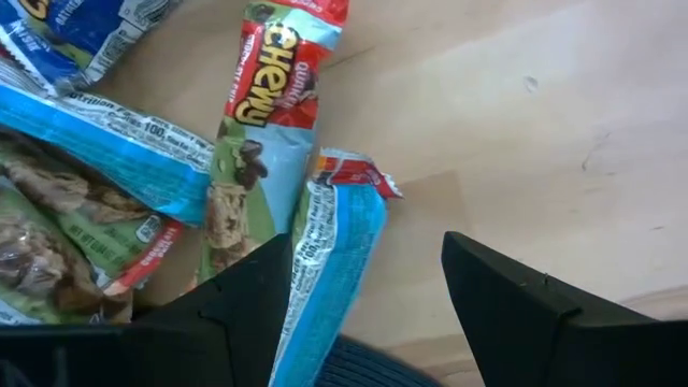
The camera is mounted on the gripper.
### Measure the sideways offset of the light blue bar located at (339, 242) from the jaws. Tell me briefly.
Should be 0.5 inches to the left.

### What is the forward (approach-axis) distance from the jaw tips to the light blue bar located at (339, 242)? Answer in a sentence.
I'd say 0.6 inches.

